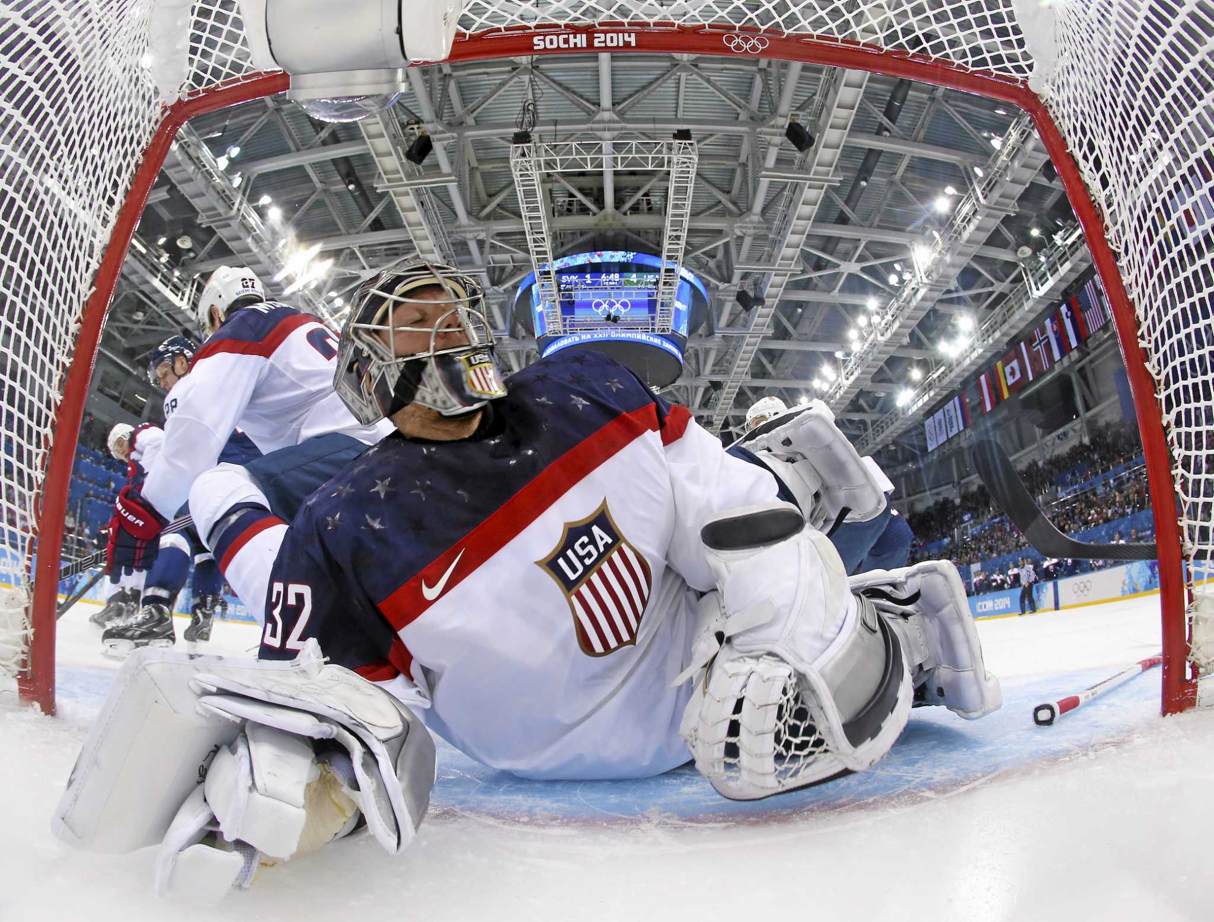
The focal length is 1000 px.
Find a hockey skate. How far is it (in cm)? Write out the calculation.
Location: (140, 632)
Edge pixels: (102, 647), (171, 619)
Size in the image = √((171 − 102)² + (647 − 619)²) = 74 px
Physical size ≈ 27.4 cm
Depth = focal length × physical size ÷ size in the image = 1000 × 27.4 ÷ 74 = 370.3 cm
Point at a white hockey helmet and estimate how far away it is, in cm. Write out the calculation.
Location: (226, 294)
Edge pixels: (198, 318), (253, 272)
Size in the image = √((253 − 198)² + (318 − 272)²) = 72 px
Physical size ≈ 22.1 cm
Depth = focal length × physical size ÷ size in the image = 1000 × 22.1 ÷ 72 = 306.9 cm
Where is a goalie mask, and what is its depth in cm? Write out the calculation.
Location: (417, 345)
Edge pixels: (334, 377), (485, 319)
Size in the image = √((485 − 334)² + (377 − 319)²) = 162 px
Physical size ≈ 27.5 cm
Depth = focal length × physical size ÷ size in the image = 1000 × 27.5 ÷ 162 = 169.8 cm
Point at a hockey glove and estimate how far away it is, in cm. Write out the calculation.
Location: (133, 532)
Edge pixels: (128, 572), (137, 493)
Size in the image = √((137 − 128)² + (572 − 493)²) = 80 px
Physical size ≈ 32.8 cm
Depth = focal length × physical size ÷ size in the image = 1000 × 32.8 ÷ 80 = 410.0 cm
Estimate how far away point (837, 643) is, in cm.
153.8
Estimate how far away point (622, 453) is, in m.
1.688
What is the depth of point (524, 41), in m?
2.661
